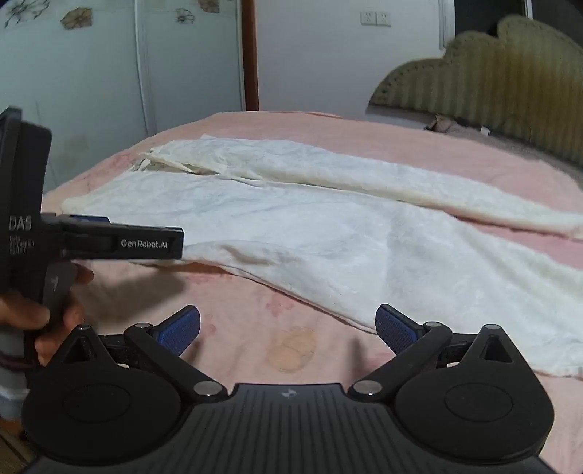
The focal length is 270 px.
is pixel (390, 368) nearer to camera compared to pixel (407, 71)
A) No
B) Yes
B
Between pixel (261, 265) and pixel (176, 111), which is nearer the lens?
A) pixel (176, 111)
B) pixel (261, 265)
B
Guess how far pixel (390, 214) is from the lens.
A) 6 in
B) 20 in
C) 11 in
C
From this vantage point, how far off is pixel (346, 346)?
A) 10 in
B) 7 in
B
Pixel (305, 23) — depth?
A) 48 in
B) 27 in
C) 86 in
A
